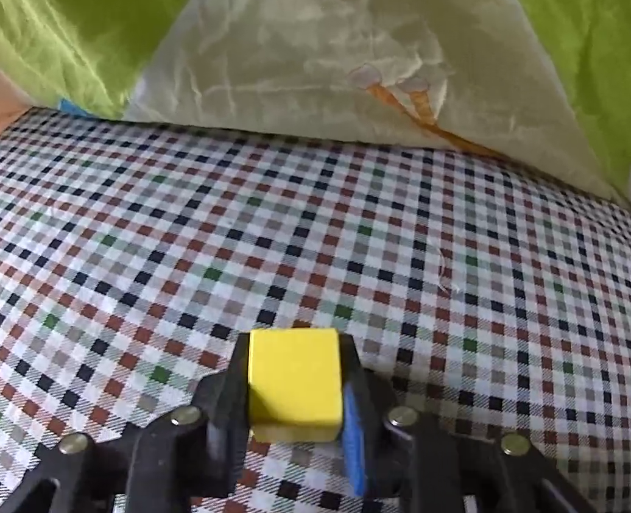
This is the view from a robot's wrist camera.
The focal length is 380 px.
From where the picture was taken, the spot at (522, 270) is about 17.5 centimeters away.
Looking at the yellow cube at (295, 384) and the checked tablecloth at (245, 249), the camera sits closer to the yellow cube.
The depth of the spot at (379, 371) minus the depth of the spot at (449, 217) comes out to -6.0 centimeters.
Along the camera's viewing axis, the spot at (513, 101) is 18.4 centimeters out.
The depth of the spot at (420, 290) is 16.0 centimeters.
